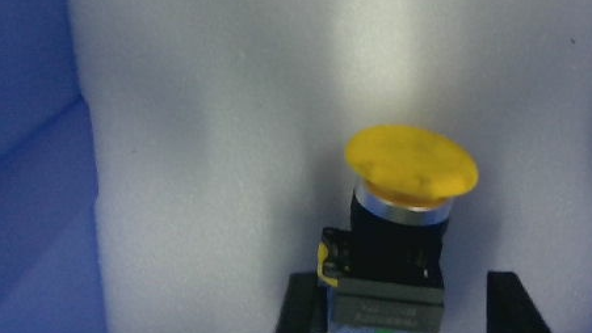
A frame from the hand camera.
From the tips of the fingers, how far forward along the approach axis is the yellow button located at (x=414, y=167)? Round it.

0.02 metres or so.

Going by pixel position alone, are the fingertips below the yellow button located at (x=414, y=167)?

Yes.

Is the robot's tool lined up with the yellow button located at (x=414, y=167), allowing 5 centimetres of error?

yes

